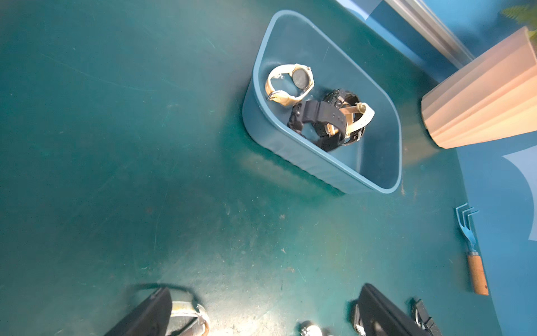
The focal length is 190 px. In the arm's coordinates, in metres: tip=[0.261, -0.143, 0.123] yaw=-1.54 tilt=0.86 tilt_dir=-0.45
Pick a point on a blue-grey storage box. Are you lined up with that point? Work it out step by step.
Blue-grey storage box: at (347, 169)
Spot straight below the gripper: (212, 259)
Offset right in the picture ≈ 0.133 m
Offset up in the picture ≈ 0.089 m
Picture right, in the arm's axes = (cos(yaw), sin(yaw)) = (cos(-1.54), sin(-1.54)) = (0.031, -1.000)
Picture up, in the arm's axes = (-sin(yaw), cos(yaw)) = (1.000, 0.031)
Move = offset right · picture right + offset up · picture up = 0.133 · (0.031, -1.000) + 0.089 · (1.000, 0.031) = (0.093, -0.130) m
New position = tip + move = (0.261, -0.143) + (0.093, -0.130) = (0.354, -0.273) m
Length of the move = √(0.093² + (-0.130)²) = 0.160 m
Lined up (within 0.02 m)? 0.160 ≥ 0.02, so no
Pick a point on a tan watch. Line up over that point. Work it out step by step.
Tan watch: at (301, 74)
Spot straight below the gripper: (212, 259)
Offset right in the picture ≈ 0.099 m
Offset up in the picture ≈ 0.226 m
Picture right, in the arm's axes = (cos(yaw), sin(yaw)) = (cos(-1.54), sin(-1.54)) = (0.031, -1.000)
Picture up, in the arm's axes = (-sin(yaw), cos(yaw)) = (1.000, 0.031)
Move = offset right · picture right + offset up · picture up = 0.099 · (0.031, -1.000) + 0.226 · (1.000, 0.031) = (0.229, -0.092) m
New position = tip + move = (0.261, -0.143) + (0.229, -0.092) = (0.490, -0.235) m
Length of the move = √(0.229² + (-0.092)²) = 0.247 m
Already lined up (within 0.02 m)? 0.247 ≥ 0.02, so no
